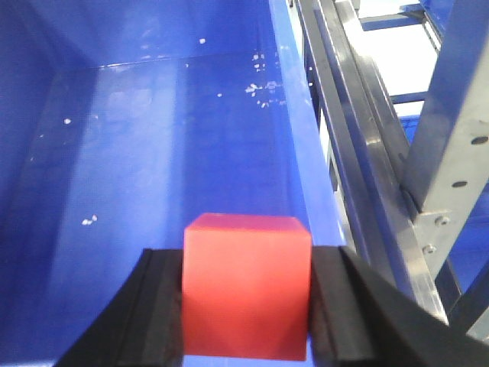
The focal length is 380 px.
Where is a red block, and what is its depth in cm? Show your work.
Location: (246, 297)
Edges: (182, 284), (309, 290)
Apparent span = √((309 - 182)² + (290 - 284)²) = 127 px
Actual span ≈ 3.3 cm
Distance = focal length × actual span / apparent span = 380 × 3.3 / 127 = 9.9 cm
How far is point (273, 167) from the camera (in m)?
0.438
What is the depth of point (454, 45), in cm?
26.4
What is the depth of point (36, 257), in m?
0.396
